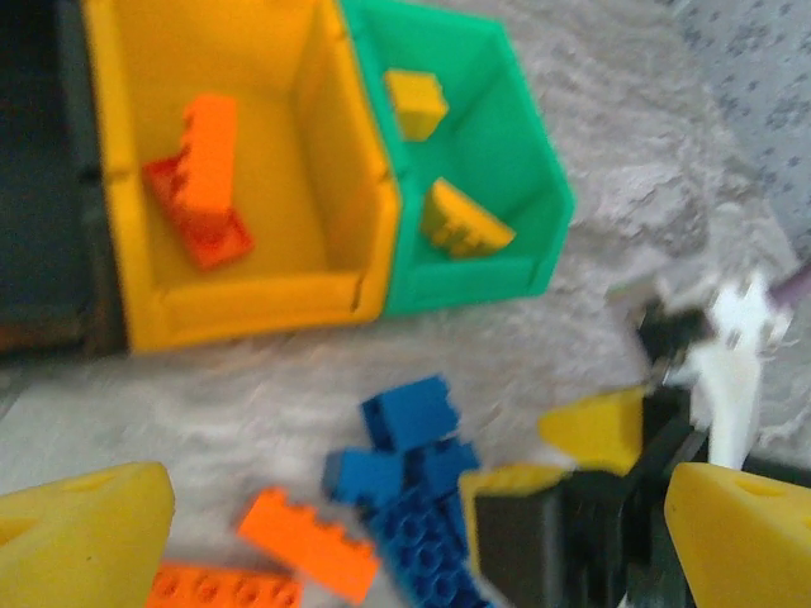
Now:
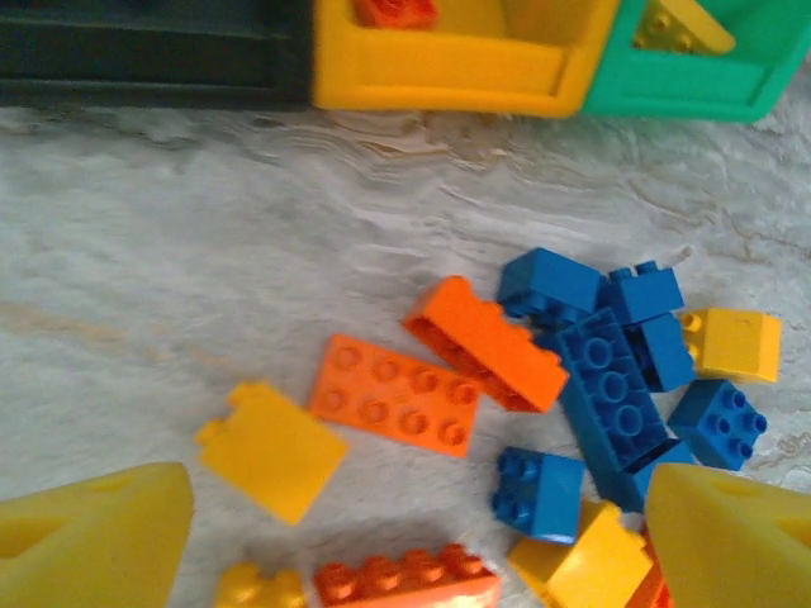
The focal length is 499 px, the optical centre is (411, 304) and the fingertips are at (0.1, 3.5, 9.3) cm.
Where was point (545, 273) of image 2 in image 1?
[353, 469]
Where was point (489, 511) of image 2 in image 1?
out of view
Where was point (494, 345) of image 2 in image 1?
[308, 549]
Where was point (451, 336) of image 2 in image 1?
[267, 546]
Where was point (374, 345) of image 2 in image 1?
[196, 565]
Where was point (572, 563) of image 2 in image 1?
out of view
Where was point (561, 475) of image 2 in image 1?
out of view
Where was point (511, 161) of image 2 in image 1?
[332, 355]
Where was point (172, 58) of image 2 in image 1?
out of view
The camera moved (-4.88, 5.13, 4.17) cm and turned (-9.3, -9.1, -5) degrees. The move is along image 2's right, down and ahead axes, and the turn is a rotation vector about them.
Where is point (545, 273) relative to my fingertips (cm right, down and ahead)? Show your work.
In image 1: (353, 469)
Lens distortion: small
Corrected for the turn = (353, 469) rotated by (9.3, 9.1, 5) degrees = (423, 380)
Parallax in x = 423 − 545 = -122 px
Pixels from centre = 423 − 411 = 12 px
Depth = (focal length × move right − pixels from centre × move ahead) ÷ parallax = (499 × (-4.88) − 12 × 4.17) ÷ (-122) = (-2435.12 − 50.04) ÷ (-122) = -2485.16 ÷ (-122) = 20.4 cm
Right of the camera = (x − centre x) × depth ÷ focal length = (545 − 411) × 20.4 ÷ 499 = 5.5 cm
Down from the camera = (y − centre y) × depth ÷ focal length = (273 − 304) × 20.4 ÷ 499 = -1.3 cm
Offset = (right, down, depth) − fingertips = (5.5, -1.3, 20.4) − (0.1, 3.5, 9.3) = (5.4, -4.8, 11.1) cm
Between the fingers? no
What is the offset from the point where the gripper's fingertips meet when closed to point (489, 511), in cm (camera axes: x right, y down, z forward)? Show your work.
In image 1: out of view, so can't triangulate
Depth by eye ≈ 21.1 cm
Right of the camera = (x − centre x) × depth ÷ focal length = (489 − 411) × 21.1 ÷ 499 = 3.3 cm
Down from the camera = (y − centre y) × depth ÷ focal length = (511 − 304) × 21.1 ÷ 499 = 8.8 cm
Offset = (right, down, depth) − fingertips = (3.3, 8.8, 21.1) − (0.1, 3.5, 9.3) = (3.2, 5.3, 11.8) cm
Between the fingers? no
